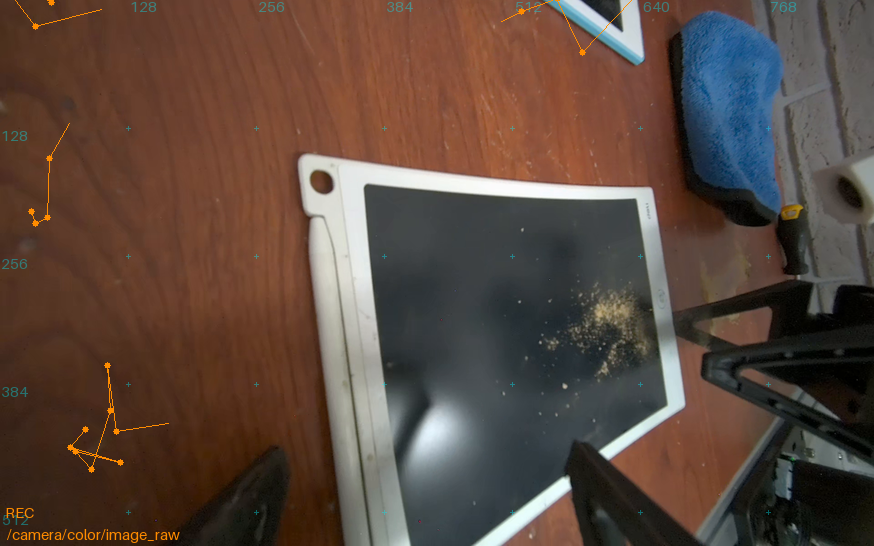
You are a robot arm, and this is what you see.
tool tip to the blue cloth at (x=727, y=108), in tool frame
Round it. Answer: 27 centimetres to the right, then 9 centimetres up, then 25 centimetres forward
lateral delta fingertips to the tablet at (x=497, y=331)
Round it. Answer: 3 centimetres to the right
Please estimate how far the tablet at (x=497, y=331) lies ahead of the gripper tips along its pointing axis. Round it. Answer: 5 centimetres
